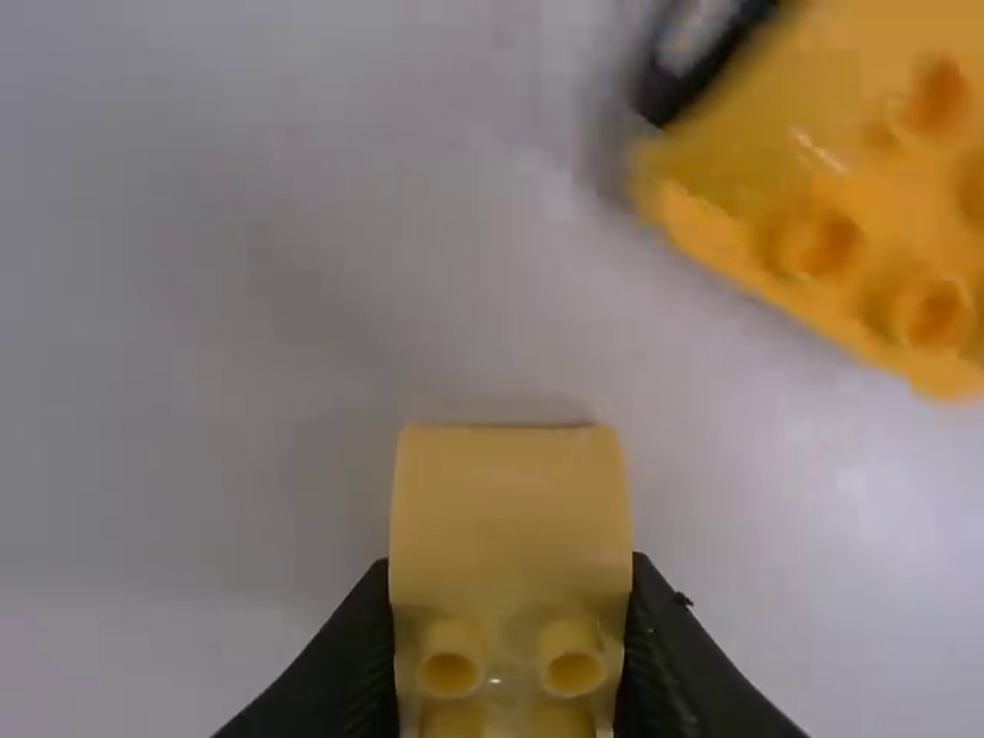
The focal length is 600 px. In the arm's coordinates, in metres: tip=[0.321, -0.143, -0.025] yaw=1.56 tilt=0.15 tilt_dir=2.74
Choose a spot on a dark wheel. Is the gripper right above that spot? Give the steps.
Dark wheel: pixel (700, 56)
Spot straight below the gripper: (508, 592)
Gap right in the picture ≈ 0.019 m
Gap up in the picture ≈ 0.074 m
Picture right, in the arm's axes = (cos(yaw), sin(yaw)) = (cos(1.56), sin(1.56)) = (0.011, 1.000)
Picture up, in the arm's axes = (-sin(yaw), cos(yaw)) = (-1.000, 0.011)
Move = gap right × picture right + gap up × picture up = 0.019 × (0.011, 1.000) + 0.074 × (-1.000, 0.011) = (-0.074, 0.020) m
Goal = tip + move = (0.321, -0.143) + (-0.074, 0.020) = (0.247, -0.123) m
Length of the move = √((-0.074)² + 0.020²) = 0.077 m
Lined up (within 0.02 m)? 0.077 ≥ 0.02, so no
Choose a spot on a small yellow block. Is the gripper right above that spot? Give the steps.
Small yellow block: pixel (508, 523)
Spot straight below the gripper: (508, 592)
Gap right in the picture ≈ 0.000 m
Gap up in the picture ≈ 0.022 m
Picture right, in the arm's axes = (cos(yaw), sin(yaw)) = (cos(1.56), sin(1.56)) = (0.011, 1.000)
Picture up, in the arm's axes = (-sin(yaw), cos(yaw)) = (-1.000, 0.011)
Move = gap right × picture right + gap up × picture up = 0.000 × (0.011, 1.000) + 0.022 × (-1.000, 0.011) = (-0.022, 0.000) m
Goal = tip + move = (0.321, -0.143) + (-0.022, 0.000) = (0.299, -0.143) m
Length of the move = √((-0.022)² + 0.000²) = 0.022 m
Lined up (within 0.02 m)? 0.022 ≥ 0.02, so no
